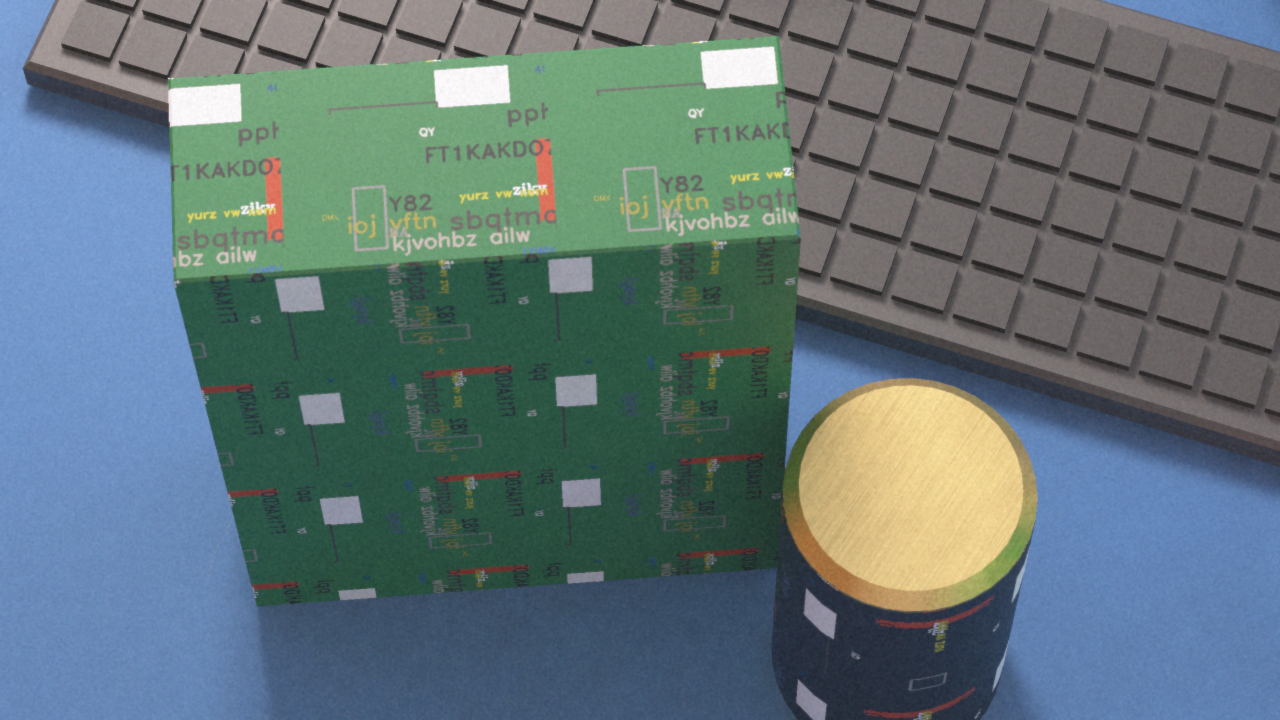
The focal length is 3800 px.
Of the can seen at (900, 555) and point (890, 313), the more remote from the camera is point (890, 313).
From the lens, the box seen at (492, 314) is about 94.2 cm away.
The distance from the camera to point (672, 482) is 104.3 cm.
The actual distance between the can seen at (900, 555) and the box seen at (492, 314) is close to 12.4 cm.
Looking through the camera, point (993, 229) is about 113.4 cm away.
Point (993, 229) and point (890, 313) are 4.1 cm apart.
